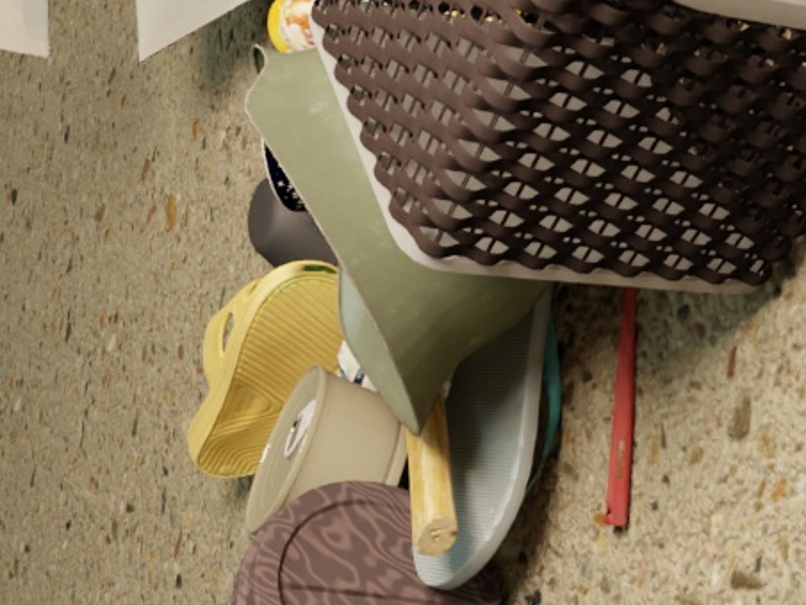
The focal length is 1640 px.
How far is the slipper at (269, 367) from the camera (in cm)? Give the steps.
Edge pixels: (333, 267), (189, 454)
Actual span parallel to the image plane ≈ 18.9 cm
Apparent span = √((333 − 189)² + (454 − 267)²) = 236 px
Depth = focal length × actual span / apparent span = 1640 × 18.9 / 236 = 131.3 cm
